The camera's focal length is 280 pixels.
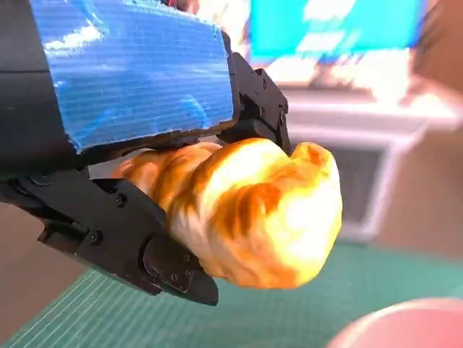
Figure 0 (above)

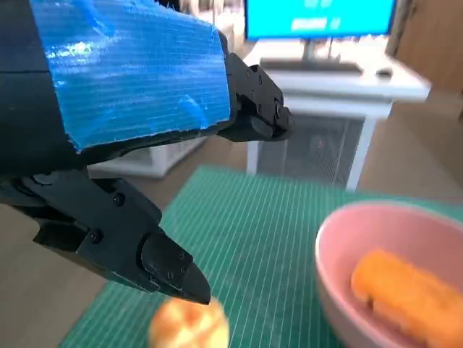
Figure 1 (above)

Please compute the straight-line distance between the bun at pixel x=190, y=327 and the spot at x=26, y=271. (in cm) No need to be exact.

117 centimeters

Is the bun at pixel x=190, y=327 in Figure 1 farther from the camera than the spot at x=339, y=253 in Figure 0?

No

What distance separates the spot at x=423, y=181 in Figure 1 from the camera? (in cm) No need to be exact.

177 centimeters

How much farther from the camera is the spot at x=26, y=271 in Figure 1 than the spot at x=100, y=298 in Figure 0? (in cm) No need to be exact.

83 centimeters

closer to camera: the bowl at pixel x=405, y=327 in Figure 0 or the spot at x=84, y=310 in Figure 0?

The bowl at pixel x=405, y=327 in Figure 0

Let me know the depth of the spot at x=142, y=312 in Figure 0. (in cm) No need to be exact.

26 centimeters

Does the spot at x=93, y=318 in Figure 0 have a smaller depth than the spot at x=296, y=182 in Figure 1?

Yes

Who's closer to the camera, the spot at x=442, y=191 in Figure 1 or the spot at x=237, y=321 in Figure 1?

The spot at x=237, y=321 in Figure 1

